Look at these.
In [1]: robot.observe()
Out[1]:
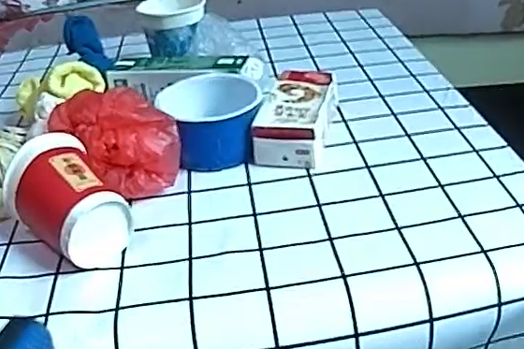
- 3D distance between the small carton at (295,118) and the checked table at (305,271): 139 millimeters
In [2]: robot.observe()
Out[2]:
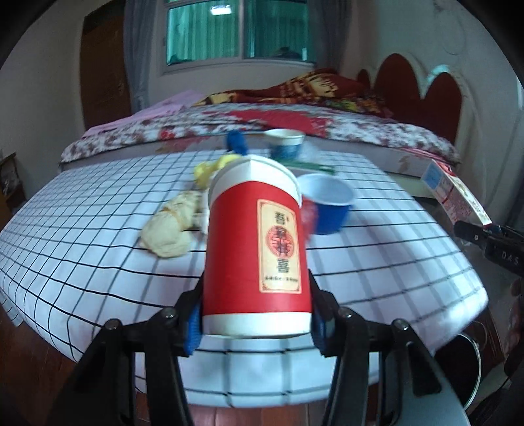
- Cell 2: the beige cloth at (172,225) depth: 224 millimeters
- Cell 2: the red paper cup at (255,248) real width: 41 millimeters
